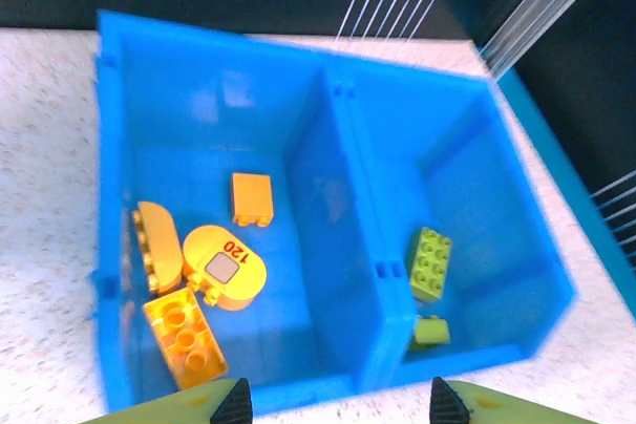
The remaining forward travel before the fingers are even with the lime green lego at (432, 252) is 10.6 inches.
From the hand's current position, the orange block at (250, 189) is to the left.
In this image, the lime green lego at (432, 252) sits on the gripper's right.
Looking down the gripper's axis, the fingertips are behind the orange block at (250, 189) by 10.0 inches.
